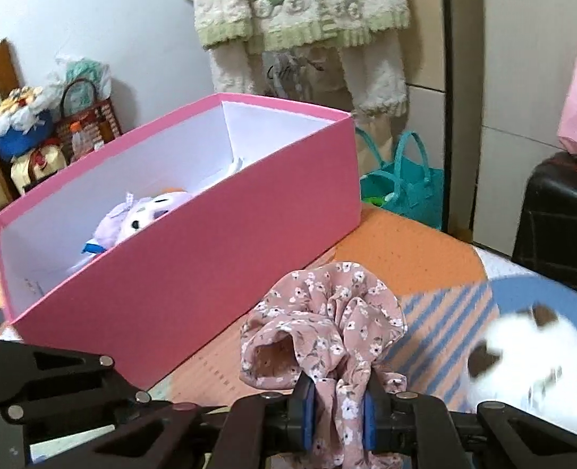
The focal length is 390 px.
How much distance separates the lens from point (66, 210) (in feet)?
1.181

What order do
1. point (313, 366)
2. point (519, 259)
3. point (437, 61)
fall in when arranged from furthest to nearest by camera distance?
point (437, 61), point (519, 259), point (313, 366)

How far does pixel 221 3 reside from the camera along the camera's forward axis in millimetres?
772

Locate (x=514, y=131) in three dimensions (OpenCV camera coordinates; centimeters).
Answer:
(54.1, -27.4, 83.9)

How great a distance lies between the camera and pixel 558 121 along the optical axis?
0.734 m

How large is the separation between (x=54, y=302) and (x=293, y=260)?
0.187 metres

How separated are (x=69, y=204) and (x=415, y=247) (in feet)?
1.108

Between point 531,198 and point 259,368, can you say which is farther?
point 531,198

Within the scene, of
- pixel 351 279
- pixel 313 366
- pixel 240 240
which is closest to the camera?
pixel 313 366

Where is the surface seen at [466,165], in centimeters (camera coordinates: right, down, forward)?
(50.7, -21.5, 106.1)

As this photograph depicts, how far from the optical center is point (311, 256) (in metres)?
0.333

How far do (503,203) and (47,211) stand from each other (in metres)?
1.032

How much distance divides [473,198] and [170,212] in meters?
1.074

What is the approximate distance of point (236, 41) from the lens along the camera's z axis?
858mm

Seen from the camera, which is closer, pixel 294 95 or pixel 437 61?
pixel 437 61

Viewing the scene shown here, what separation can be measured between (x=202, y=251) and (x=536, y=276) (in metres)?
0.257

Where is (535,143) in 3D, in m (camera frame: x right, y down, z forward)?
(0.582, -0.241, 0.808)

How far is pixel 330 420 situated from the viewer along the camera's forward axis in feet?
0.367

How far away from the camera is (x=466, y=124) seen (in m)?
0.981

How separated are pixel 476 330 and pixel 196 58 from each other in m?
1.471

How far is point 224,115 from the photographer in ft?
1.483

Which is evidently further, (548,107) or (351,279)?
(548,107)

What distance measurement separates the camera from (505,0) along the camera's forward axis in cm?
68.4
